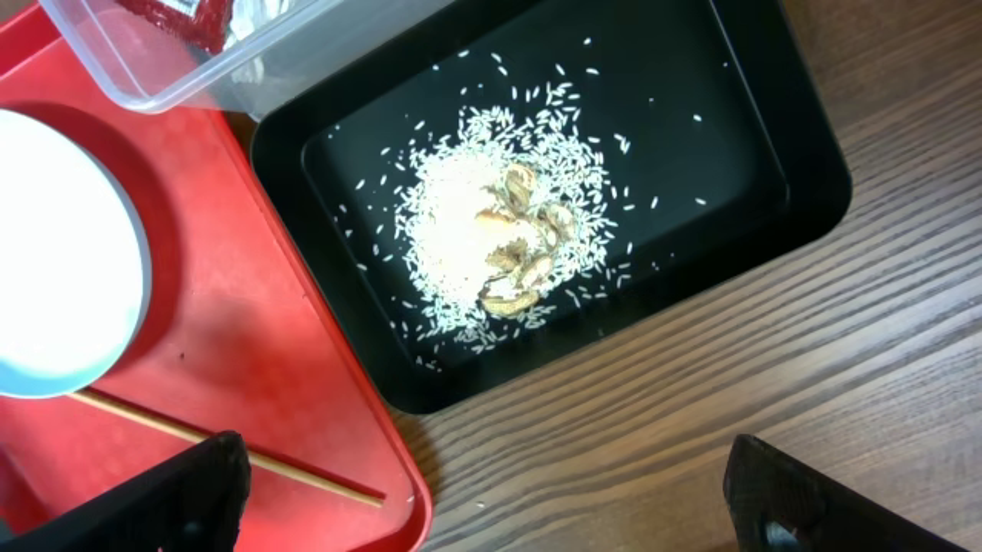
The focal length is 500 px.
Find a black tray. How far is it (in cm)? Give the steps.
Pixel: (694, 59)
Endpoints: (310, 270), (795, 46)
Size in pixels = √((795 − 310)² + (270 − 46)²) = 534 px
Physical size ≈ 27.2 cm
Depth = focal length × physical size ÷ size in pixels = 500 × 27.2 ÷ 534 = 25.5 cm
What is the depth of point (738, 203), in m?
0.281
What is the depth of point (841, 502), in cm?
6.7
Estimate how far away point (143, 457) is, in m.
0.351
